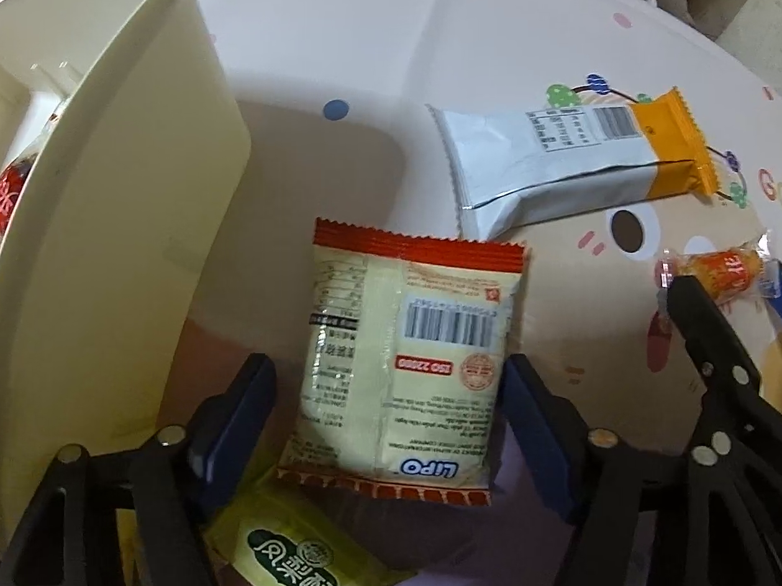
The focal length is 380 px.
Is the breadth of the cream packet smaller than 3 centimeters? Nope.
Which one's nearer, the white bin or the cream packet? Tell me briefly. Going with the white bin.
